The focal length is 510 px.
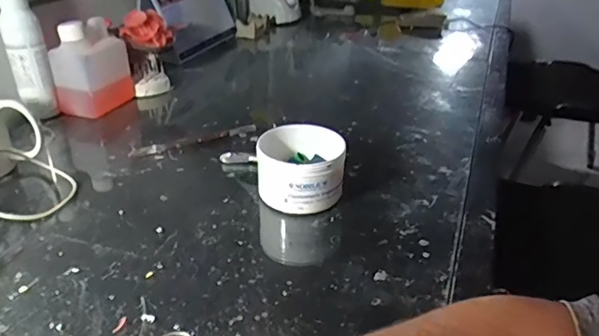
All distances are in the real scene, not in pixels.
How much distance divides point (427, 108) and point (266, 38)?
0.515 meters

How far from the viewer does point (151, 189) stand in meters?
0.572

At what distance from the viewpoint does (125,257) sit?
469mm

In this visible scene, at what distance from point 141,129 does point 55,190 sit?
0.202 meters

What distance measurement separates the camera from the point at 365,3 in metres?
1.356

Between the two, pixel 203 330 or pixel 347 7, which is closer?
pixel 203 330

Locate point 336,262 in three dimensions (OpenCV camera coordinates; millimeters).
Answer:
(33, 85, 462)

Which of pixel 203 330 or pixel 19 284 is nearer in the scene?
pixel 203 330

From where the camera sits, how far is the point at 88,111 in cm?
72.6

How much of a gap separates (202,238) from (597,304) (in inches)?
13.03

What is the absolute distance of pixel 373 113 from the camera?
0.762m

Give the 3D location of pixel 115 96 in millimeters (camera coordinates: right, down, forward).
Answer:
(-272, -106, 759)

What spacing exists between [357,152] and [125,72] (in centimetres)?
38.1

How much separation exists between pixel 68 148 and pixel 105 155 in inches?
2.31

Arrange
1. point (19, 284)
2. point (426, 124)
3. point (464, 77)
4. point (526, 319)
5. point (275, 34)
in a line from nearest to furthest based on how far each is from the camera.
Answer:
point (526, 319)
point (19, 284)
point (426, 124)
point (464, 77)
point (275, 34)

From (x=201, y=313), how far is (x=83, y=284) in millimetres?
110

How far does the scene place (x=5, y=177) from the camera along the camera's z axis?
59.0 centimetres

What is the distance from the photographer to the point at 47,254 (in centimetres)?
47.0

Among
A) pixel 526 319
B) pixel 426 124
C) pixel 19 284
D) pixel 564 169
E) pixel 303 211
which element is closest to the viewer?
pixel 526 319

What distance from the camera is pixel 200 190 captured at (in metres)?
0.577

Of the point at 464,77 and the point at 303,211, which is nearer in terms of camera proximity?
the point at 303,211

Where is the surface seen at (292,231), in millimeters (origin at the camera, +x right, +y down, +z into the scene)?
(-7, 65, 529)

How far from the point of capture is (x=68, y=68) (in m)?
0.712
